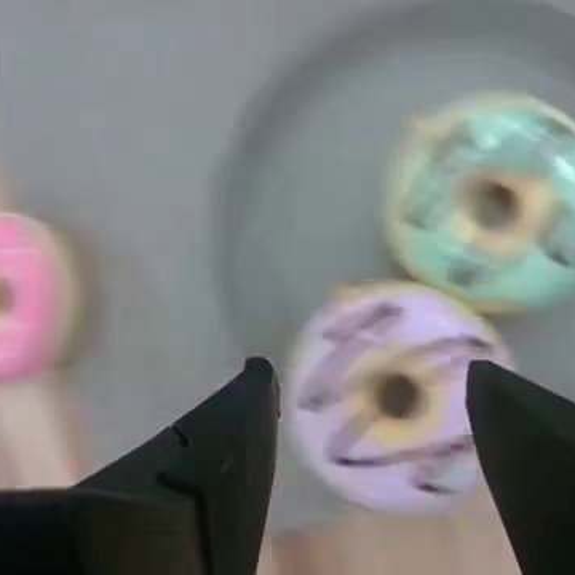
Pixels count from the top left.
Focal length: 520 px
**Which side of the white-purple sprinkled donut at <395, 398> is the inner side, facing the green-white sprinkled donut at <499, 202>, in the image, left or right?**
Right.

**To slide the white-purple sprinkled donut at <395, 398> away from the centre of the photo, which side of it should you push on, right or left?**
Left.

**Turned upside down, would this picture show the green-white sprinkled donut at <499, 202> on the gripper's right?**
No.

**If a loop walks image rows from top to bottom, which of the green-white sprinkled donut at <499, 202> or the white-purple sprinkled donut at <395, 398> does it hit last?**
The white-purple sprinkled donut.

